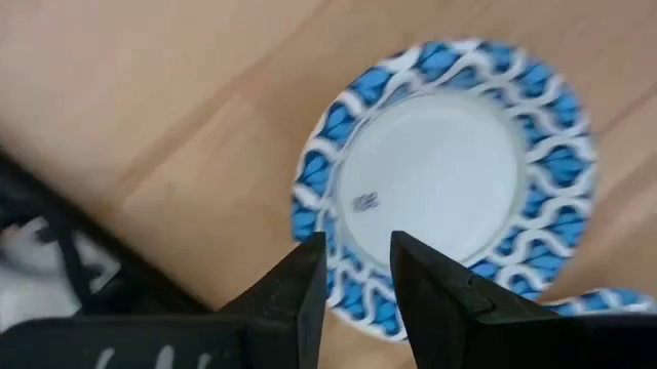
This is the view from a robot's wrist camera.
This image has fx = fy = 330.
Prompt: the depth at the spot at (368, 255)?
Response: Approximately 9.1 in.

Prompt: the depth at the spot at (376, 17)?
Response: Approximately 7.5 in.

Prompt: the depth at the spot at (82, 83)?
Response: Approximately 6.8 in.

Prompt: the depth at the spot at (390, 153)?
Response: Approximately 8.3 in.

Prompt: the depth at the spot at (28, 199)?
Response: Approximately 6.7 in.

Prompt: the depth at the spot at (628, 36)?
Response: Approximately 8.6 in.

